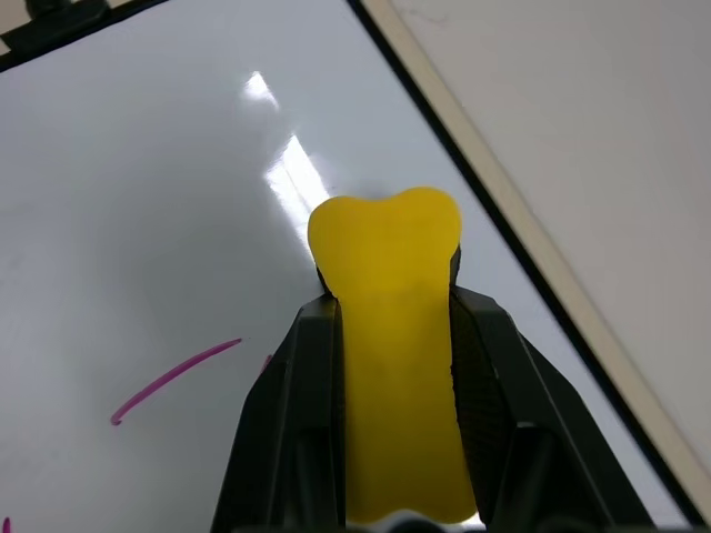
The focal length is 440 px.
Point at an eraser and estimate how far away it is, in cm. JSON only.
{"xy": [389, 334], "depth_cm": 8.9}
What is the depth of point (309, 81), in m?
0.133
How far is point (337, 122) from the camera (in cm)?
13.1
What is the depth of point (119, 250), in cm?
12.4
